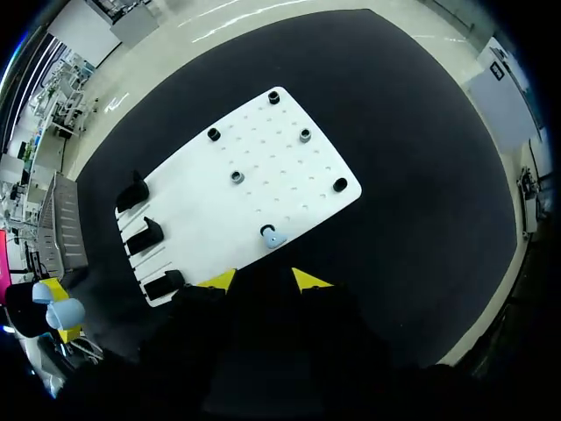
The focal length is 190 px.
> farther from camera: the loose blue earbud at x=273, y=238 or the point at x=244, y=190?
The point at x=244, y=190
> distance the point at x=179, y=110 and the loose blue earbud at x=273, y=238
22.3 cm
> What depth would a depth sensor at the camera report for the point at x=265, y=224?
17.8 cm
> Is the point at x=287, y=229 nearer than 10 cm to the camera or not? (Y/N)
N
> Depth estimate for the point at x=421, y=209, please.
15.6 cm
> What's the distance from my viewpoint to the point at x=115, y=189?
22.6 cm
> I need the actual distance from the point at x=265, y=224 to the point at x=287, y=229, not the on-screen one.
2.2 cm
> What distance is the point at x=179, y=110 from the camera at?
22.1 cm
